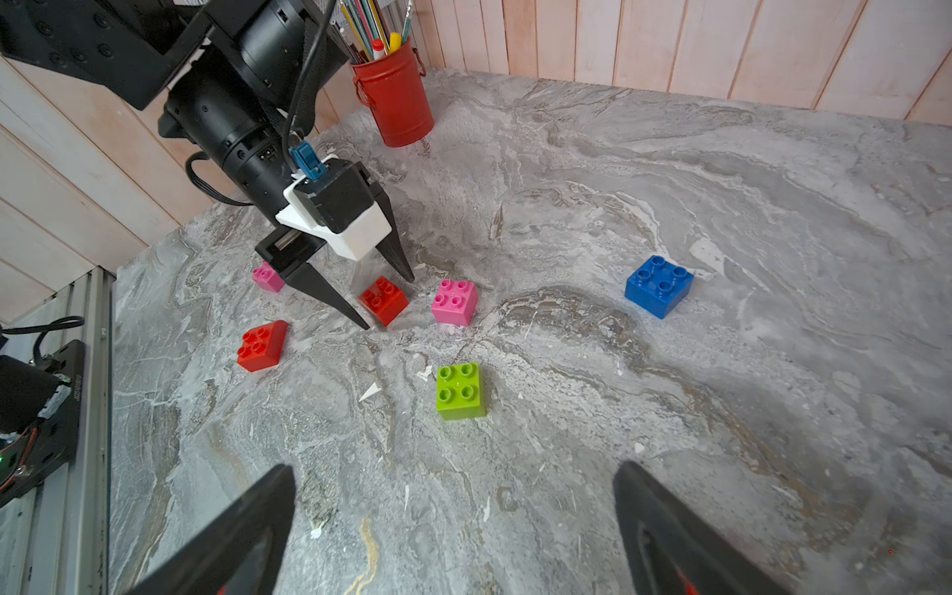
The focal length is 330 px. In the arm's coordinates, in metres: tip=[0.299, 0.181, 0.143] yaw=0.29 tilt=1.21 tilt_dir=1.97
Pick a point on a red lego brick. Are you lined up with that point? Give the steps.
Red lego brick: pixel (259, 354)
Spot straight below the gripper: (522, 549)
Error right in the picture ≈ -0.233 m
Error up in the picture ≈ 0.147 m
Picture right, in the arm's axes = (cos(yaw), sin(yaw)) = (cos(0.29), sin(0.29)) = (0.958, 0.286)
Picture up, in the arm's axes = (-sin(yaw), cos(yaw)) = (-0.286, 0.958)
Move = error right · picture right + error up · picture up = -0.233 · (0.958, 0.286) + 0.147 · (-0.286, 0.958) = (-0.265, 0.074) m
Goal = tip + move = (0.299, 0.181) + (-0.265, 0.074) = (0.034, 0.255) m
Distance to move = √((-0.265)² + 0.074²) = 0.275 m
Lined up (within 0.02 m)? 0.275 ≥ 0.02, so no
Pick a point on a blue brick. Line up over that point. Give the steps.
Blue brick: pixel (659, 283)
Spot straight below the gripper: (522, 549)
Error right in the picture ≈ 0.121 m
Error up in the picture ≈ 0.142 m
Picture right, in the arm's axes = (cos(yaw), sin(yaw)) = (cos(0.29), sin(0.29)) = (0.958, 0.286)
Picture up, in the arm's axes = (-sin(yaw), cos(yaw)) = (-0.286, 0.958)
Move = error right · picture right + error up · picture up = 0.121 · (0.958, 0.286) + 0.142 · (-0.286, 0.958) = (0.075, 0.171) m
Goal = tip + move = (0.299, 0.181) + (0.075, 0.171) = (0.374, 0.352) m
Distance to move = √(0.075² + 0.171²) = 0.187 m
Lined up before moving (within 0.02 m)? 0.187 ≥ 0.02, so no
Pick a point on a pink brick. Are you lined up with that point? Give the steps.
Pink brick: pixel (457, 296)
Spot straight below the gripper: (522, 549)
Error right in the picture ≈ -0.034 m
Error up in the picture ≈ 0.170 m
Picture right, in the arm's axes = (cos(yaw), sin(yaw)) = (cos(0.29), sin(0.29)) = (0.958, 0.286)
Picture up, in the arm's axes = (-sin(yaw), cos(yaw)) = (-0.286, 0.958)
Move = error right · picture right + error up · picture up = -0.034 · (0.958, 0.286) + 0.170 · (-0.286, 0.958) = (-0.081, 0.153) m
Goal = tip + move = (0.299, 0.181) + (-0.081, 0.153) = (0.218, 0.334) m
Distance to move = √((-0.081)² + 0.153²) = 0.173 m
Lined up (within 0.02 m)? 0.173 ≥ 0.02, so no
